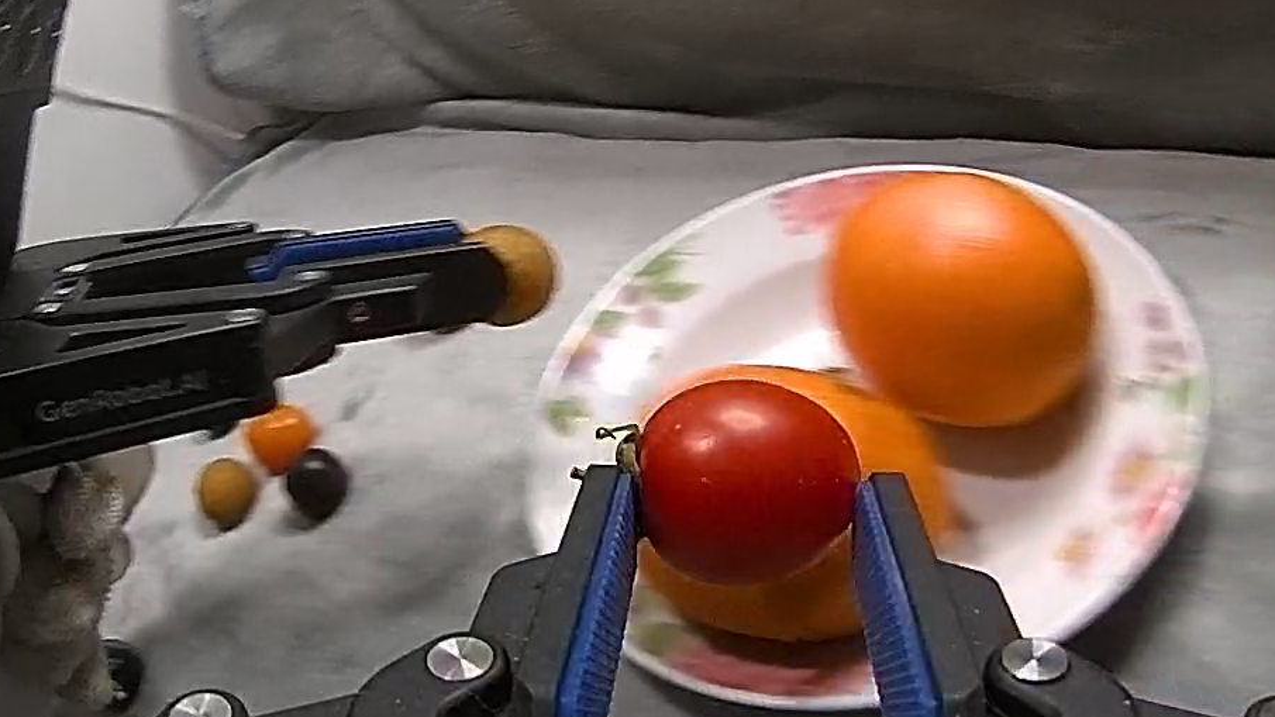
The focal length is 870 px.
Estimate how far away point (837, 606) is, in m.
0.162
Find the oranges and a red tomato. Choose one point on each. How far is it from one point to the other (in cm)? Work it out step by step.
Oranges: at (962, 295), depth ≈ 19.7 cm
Red tomato: at (751, 482), depth ≈ 11.2 cm
Difference across the image ≈ 5.6 cm
Depth difference = 19.7 − 11.2 = 8.5 cm
Straight-line distance = √(difference across the image² + depth difference²) = √(5.6² + 8.5²) = 10.2 cm
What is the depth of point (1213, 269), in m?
0.250
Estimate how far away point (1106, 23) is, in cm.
27.9
